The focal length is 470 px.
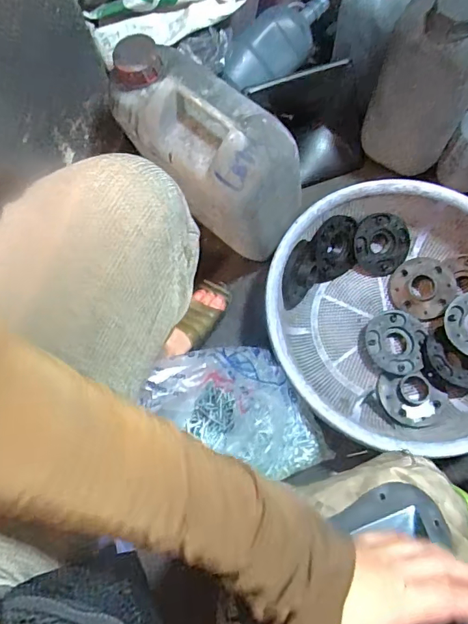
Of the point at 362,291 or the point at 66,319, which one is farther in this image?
the point at 362,291

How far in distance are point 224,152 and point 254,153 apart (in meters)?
0.033

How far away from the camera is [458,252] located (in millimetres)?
707

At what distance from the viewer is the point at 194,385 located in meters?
0.529

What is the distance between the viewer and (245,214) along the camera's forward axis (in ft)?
1.753

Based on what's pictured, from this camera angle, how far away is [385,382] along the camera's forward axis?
69.1cm

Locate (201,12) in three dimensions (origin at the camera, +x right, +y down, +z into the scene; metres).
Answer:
(-0.045, -0.408, 0.594)

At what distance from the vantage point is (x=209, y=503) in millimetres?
283

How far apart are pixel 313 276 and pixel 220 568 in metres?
0.487

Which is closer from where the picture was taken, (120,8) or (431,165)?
(120,8)

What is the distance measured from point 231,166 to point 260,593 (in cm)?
37.1

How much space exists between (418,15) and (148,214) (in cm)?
47.0

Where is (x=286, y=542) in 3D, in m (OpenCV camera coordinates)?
(0.031, 0.131, 0.287)

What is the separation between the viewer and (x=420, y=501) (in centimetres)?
42.3

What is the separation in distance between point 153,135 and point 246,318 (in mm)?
339

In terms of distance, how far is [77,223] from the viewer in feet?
0.974

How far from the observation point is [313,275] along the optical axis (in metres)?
0.707

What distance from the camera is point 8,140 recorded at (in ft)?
1.822

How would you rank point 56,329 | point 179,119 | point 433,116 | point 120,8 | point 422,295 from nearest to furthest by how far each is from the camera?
1. point 56,329
2. point 179,119
3. point 120,8
4. point 433,116
5. point 422,295

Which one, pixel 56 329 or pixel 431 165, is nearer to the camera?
pixel 56 329

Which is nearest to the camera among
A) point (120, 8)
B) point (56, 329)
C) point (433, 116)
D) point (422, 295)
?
point (56, 329)

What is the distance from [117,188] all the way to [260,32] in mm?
619

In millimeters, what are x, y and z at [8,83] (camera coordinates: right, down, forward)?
(-249, -253, 504)
